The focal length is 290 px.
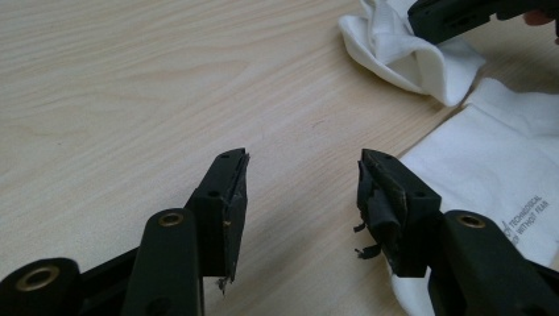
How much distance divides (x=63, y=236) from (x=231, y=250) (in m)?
0.081

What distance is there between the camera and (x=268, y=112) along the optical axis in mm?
159

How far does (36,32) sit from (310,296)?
206 millimetres

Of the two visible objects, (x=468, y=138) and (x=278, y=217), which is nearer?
(x=278, y=217)

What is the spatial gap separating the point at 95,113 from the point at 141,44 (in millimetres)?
55

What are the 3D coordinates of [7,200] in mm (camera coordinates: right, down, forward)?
(-112, 18, 117)

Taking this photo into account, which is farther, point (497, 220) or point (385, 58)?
point (385, 58)

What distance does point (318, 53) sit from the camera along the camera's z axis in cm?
19.0

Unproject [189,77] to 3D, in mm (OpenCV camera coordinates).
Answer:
(-52, -47, 164)

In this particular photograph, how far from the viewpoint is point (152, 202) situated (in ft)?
0.412

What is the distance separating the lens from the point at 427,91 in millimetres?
176

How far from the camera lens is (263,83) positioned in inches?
6.67

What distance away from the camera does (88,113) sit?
143 millimetres

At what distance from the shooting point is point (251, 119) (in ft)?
0.509

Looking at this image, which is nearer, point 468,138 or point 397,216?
point 397,216

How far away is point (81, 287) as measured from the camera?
59mm

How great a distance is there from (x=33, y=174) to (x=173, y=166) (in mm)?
58
